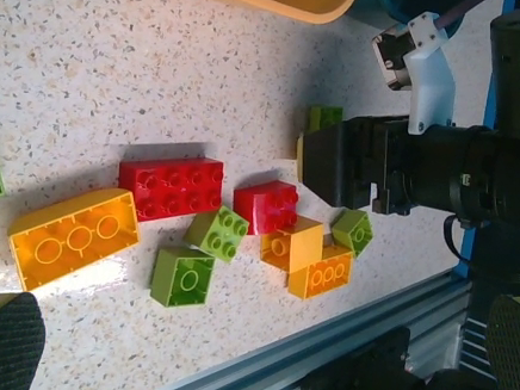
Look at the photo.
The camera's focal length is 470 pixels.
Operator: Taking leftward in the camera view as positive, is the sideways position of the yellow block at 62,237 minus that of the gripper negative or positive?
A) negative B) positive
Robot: B
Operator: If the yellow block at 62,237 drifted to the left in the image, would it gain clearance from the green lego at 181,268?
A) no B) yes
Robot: B
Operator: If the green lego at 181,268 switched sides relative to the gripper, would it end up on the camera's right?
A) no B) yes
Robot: B
